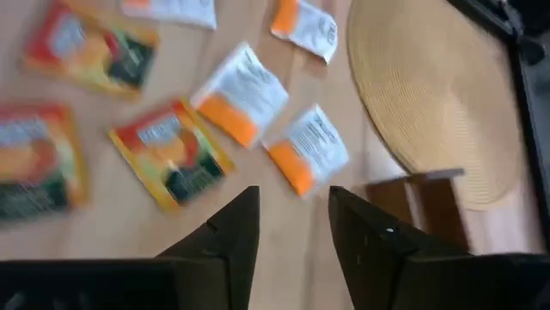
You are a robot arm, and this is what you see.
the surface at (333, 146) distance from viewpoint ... 28.5 cm
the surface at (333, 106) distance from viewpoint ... 30.5 cm
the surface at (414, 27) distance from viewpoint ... 41.3 cm
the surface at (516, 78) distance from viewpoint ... 51.6 cm
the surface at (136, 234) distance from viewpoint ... 19.5 cm
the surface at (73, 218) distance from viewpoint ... 18.2 cm
